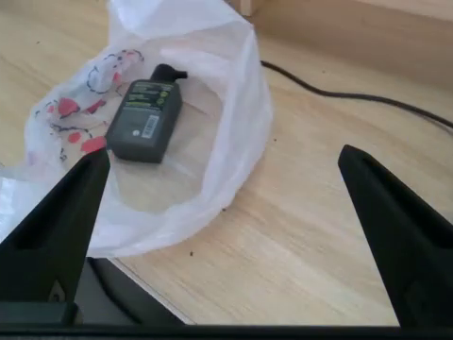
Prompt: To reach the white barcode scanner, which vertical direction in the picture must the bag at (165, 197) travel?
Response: up

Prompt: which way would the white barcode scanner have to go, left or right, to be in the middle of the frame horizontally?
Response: right

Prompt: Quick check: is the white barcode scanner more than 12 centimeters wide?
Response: no

